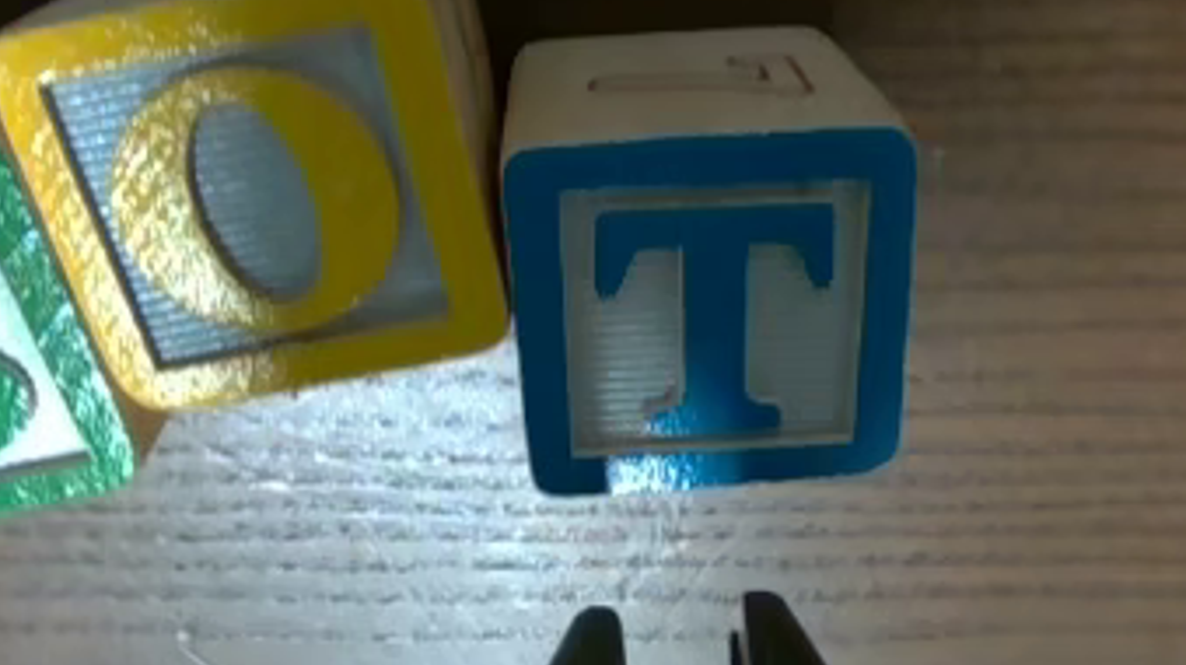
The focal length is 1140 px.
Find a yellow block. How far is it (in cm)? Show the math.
Pixel: (169, 36)
Endpoints: (45, 230), (472, 151)
Size in pixels = √((472 - 45)² + (230 - 151)²) = 434 px
True size ≈ 3.0 cm
Distance = focal length · true size / size in pixels = 1140 · 3.0 / 434 = 7.9 cm
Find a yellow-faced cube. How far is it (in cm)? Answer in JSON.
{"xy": [239, 96], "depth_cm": 7.6}
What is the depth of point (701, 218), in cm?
8.2
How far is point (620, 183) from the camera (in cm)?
8.1
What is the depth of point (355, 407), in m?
0.122
